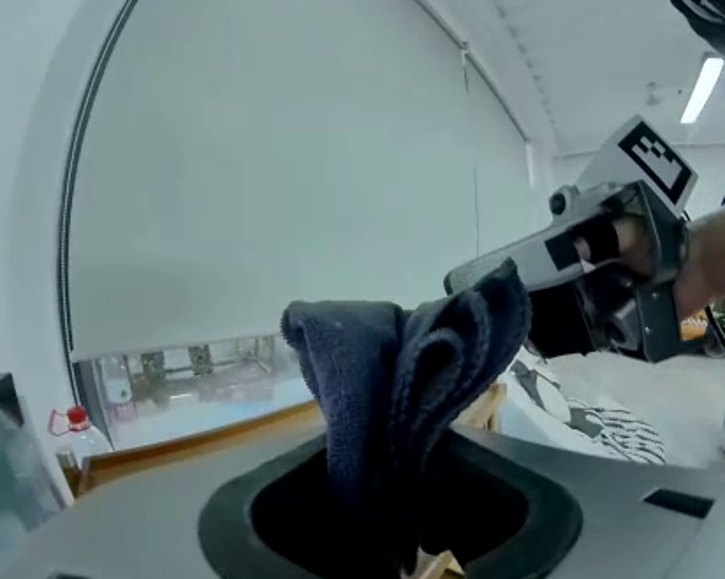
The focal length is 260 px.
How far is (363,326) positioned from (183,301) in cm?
60.5

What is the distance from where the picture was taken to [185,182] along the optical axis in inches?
20.88

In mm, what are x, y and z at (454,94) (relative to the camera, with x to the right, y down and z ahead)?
(580, -1280, 1442)

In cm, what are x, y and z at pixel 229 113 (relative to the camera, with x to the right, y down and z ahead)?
(-34.9, -45.5, 58.4)

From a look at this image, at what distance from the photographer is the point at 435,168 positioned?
4.163 ft

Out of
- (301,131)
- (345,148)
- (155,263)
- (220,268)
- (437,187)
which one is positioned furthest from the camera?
(437,187)

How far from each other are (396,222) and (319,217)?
38.2 centimetres

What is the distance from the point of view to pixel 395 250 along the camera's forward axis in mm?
1060

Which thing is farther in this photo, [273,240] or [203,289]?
[273,240]

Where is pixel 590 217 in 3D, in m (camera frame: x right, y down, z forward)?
(0.138, -0.045, 0.127)

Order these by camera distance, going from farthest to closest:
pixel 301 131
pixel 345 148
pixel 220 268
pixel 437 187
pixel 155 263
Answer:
pixel 437 187
pixel 345 148
pixel 301 131
pixel 220 268
pixel 155 263

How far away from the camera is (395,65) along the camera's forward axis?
1.03 meters

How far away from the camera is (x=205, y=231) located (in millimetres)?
571

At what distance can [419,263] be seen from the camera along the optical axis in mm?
1181

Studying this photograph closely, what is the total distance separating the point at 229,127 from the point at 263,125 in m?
0.10

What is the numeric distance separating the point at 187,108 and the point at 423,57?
135.0cm

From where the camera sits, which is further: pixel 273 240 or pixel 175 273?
pixel 273 240

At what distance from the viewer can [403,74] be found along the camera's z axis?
42.70 inches

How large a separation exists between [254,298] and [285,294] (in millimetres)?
92

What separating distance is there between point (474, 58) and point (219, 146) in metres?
2.18

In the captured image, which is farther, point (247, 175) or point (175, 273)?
point (247, 175)

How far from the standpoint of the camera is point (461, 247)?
57.42 inches

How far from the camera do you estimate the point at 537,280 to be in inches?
5.26
